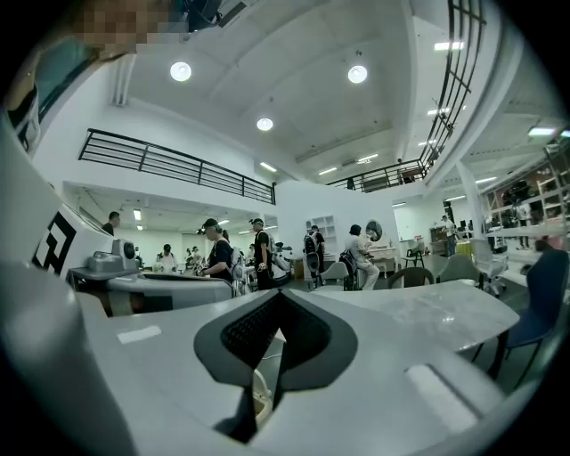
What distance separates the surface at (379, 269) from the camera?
~283 cm

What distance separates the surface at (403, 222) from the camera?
~423 cm

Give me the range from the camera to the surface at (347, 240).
~243 cm

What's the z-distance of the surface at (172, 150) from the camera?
~259 cm

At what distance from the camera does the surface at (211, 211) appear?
~434 cm

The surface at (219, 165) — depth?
~377 cm

